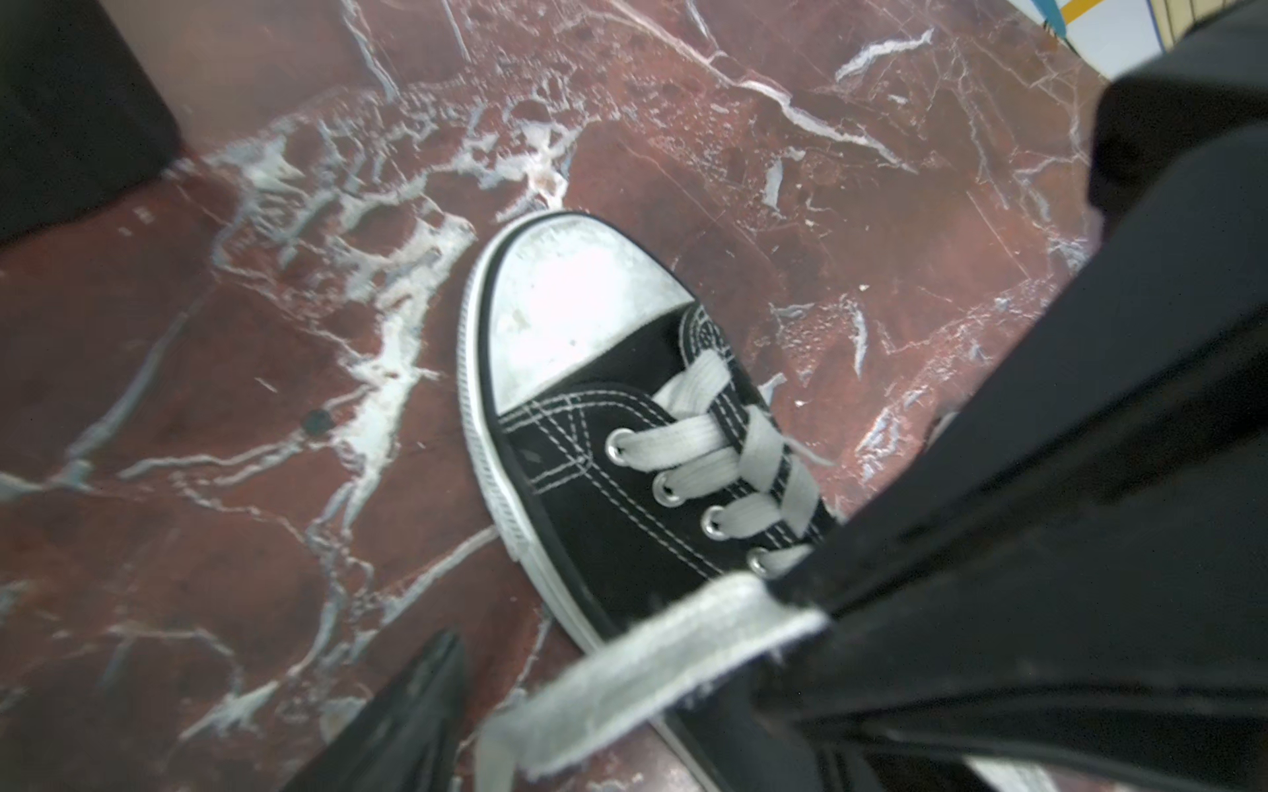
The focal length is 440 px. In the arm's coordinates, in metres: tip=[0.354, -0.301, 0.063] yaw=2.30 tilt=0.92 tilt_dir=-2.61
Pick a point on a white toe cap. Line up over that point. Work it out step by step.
White toe cap: pixel (570, 308)
Spot straight below the gripper: (613, 639)
Error right in the image ≈ -0.017 m
Error up in the image ≈ 0.080 m
Image right, in the arm's axes = (cos(yaw), sin(yaw)) = (cos(2.30), sin(2.30)) = (-0.666, 0.746)
Image up, in the arm's axes = (-sin(yaw), cos(yaw)) = (-0.746, -0.666)
Move = error right × image right + error up × image up = -0.017 × (-0.666, 0.746) + 0.080 × (-0.746, -0.666) = (-0.048, -0.066) m
New position = tip + move = (0.354, -0.301) + (-0.048, -0.066) = (0.306, -0.367) m
Length of the move = √((-0.048)² + (-0.066)²) = 0.082 m
Lined up to begin with (within 0.02 m)? 0.082 ≥ 0.02, so no
